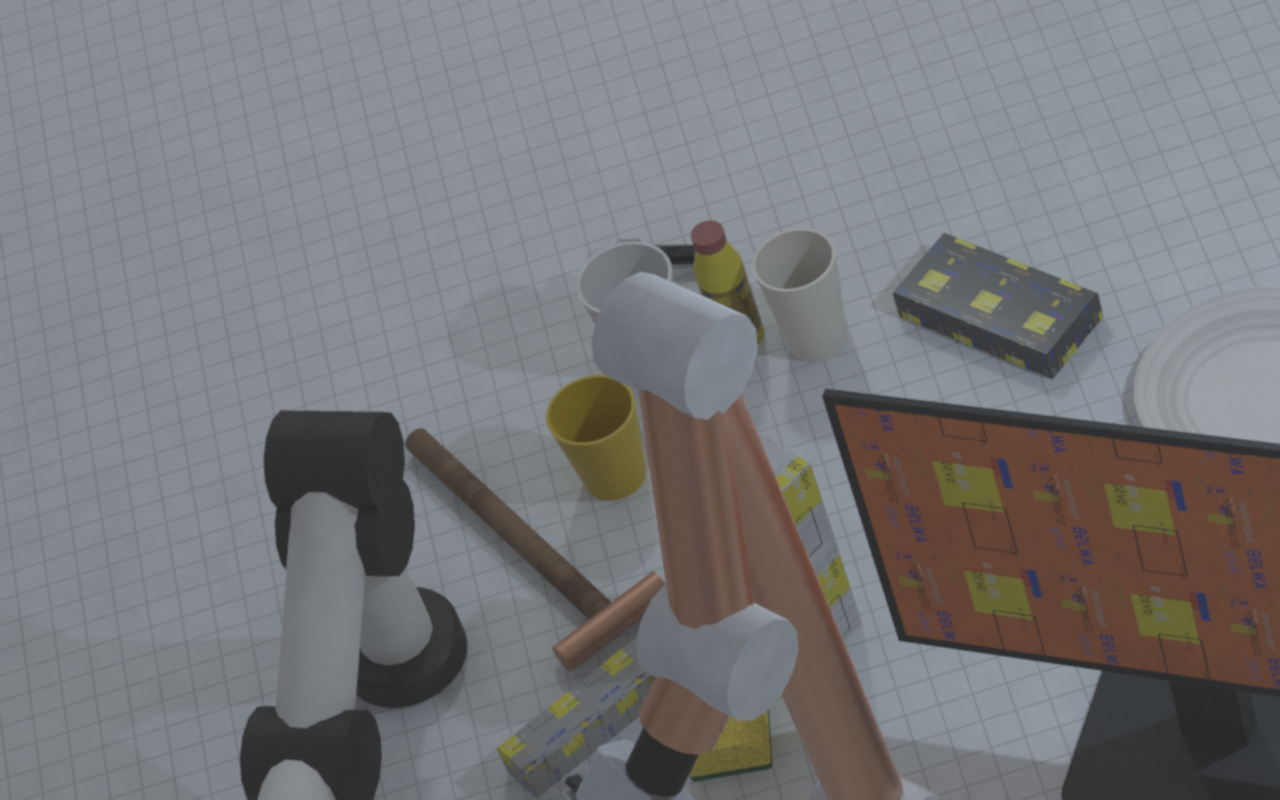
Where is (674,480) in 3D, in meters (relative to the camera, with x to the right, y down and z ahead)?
(0.023, 0.053, 2.633)

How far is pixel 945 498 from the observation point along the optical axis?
307.6cm

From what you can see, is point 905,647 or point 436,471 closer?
point 905,647

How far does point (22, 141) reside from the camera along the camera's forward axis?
4061 millimetres

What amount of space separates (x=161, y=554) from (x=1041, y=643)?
34.81 inches

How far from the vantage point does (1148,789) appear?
3.210 metres

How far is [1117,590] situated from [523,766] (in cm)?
55.1

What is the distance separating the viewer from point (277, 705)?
3.322 metres

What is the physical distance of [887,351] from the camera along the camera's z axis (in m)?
3.596

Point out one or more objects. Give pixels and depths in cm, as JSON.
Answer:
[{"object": "box", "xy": [998, 305], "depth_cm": 355.5}, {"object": "bottle", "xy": [723, 273], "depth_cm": 356.3}]

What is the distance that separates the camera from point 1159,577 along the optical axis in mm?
3060

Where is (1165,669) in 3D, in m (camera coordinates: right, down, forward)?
(0.413, 0.212, 3.153)

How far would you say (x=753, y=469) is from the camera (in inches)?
106.74

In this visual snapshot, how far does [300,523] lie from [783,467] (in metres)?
0.404

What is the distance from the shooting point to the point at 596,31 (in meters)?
3.964

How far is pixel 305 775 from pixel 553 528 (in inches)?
15.31

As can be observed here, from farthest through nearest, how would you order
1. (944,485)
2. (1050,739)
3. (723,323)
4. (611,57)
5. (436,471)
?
(611,57), (436,471), (1050,739), (944,485), (723,323)

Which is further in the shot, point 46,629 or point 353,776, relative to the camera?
point 46,629
